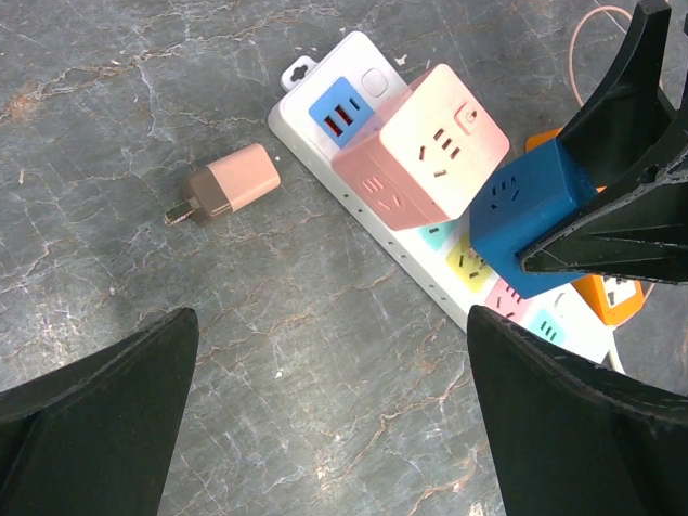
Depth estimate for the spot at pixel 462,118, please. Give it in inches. I'd say 9.3 inches.
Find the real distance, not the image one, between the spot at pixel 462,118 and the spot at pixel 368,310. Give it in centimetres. 13.6 centimetres
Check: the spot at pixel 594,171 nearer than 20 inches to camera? yes
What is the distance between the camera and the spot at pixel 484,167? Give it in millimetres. Close to 242 millimetres.
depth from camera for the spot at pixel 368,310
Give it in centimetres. I'd estimate 31.2 centimetres.
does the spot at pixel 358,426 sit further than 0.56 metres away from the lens no
